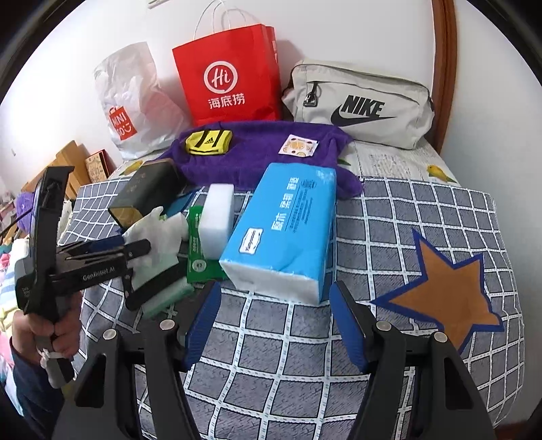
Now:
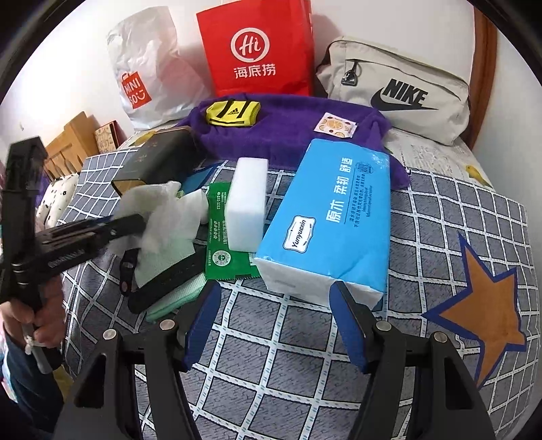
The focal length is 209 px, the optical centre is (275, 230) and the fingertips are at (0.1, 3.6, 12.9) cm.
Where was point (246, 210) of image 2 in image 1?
[214, 226]
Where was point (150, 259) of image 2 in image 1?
[143, 270]
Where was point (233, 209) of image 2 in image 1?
[204, 226]
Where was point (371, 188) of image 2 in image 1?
[312, 200]
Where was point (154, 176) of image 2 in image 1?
[144, 204]
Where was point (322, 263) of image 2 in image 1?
[267, 261]
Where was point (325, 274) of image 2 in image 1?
[268, 269]
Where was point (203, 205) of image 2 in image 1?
[183, 225]
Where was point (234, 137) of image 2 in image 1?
[210, 165]
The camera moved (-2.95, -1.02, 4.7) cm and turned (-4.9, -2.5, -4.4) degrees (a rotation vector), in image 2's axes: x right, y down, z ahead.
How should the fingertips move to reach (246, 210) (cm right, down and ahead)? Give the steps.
In image 1: (214, 226)
Lens distortion: too large to triangulate
Estimated depth ≈ 15.5 cm
Right of the camera = (x - centre x) * depth / focal length = (246 - 275) * 15.5 / 209 = -2.2 cm
Down from the camera = (y - centre y) * depth / focal length = (210 - 230) * 15.5 / 209 = -1.5 cm
From the fingertips = (right, down, depth) - fingertips = (-2.2, -1.5, 15.5) - (0.1, 3.6, 12.9) = (-2.3, -5.1, 2.6) cm
Would the fingertips close on that exact spot? no
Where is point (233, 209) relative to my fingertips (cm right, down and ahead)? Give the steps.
In image 1: (204, 226)
Lens distortion: too large to triangulate
Estimated depth ≈ 15.7 cm
Right of the camera = (x - centre x) * depth / focal length = (233 - 275) * 15.7 / 209 = -3.2 cm
Down from the camera = (y - centre y) * depth / focal length = (209 - 230) * 15.7 / 209 = -1.6 cm
From the fingertips = (right, down, depth) - fingertips = (-3.2, -1.6, 15.7) - (0.1, 3.6, 12.9) = (-3.3, -5.2, 2.8) cm
Would the fingertips close on that exact spot? no
